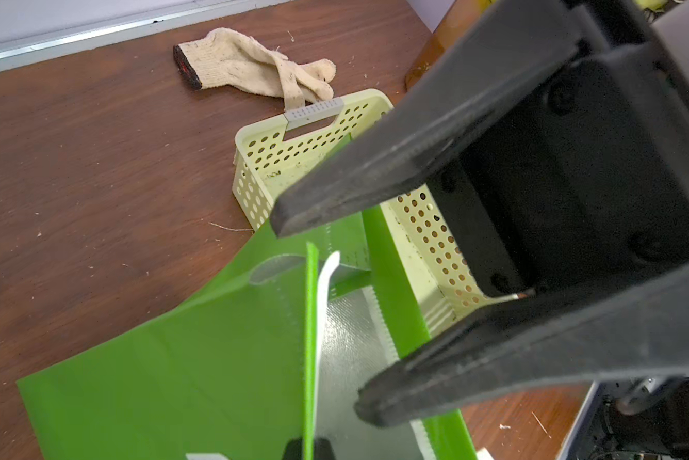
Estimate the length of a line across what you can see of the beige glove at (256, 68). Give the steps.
Actual size ≈ 20.5 cm
Endpoints: (174, 50), (329, 85)
Size in the image = √((329 − 174)² + (85 − 50)²) = 159 px
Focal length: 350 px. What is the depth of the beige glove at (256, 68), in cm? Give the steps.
Distance = focal length × actual size / size in the image = 350 × 20.5 / 159 = 45.1 cm
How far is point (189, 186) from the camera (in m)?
0.389
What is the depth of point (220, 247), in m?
0.377
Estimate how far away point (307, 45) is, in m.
0.534
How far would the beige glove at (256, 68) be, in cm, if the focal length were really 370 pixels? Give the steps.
Distance = focal length × actual size / size in the image = 370 × 20.5 / 159 = 47.7 cm
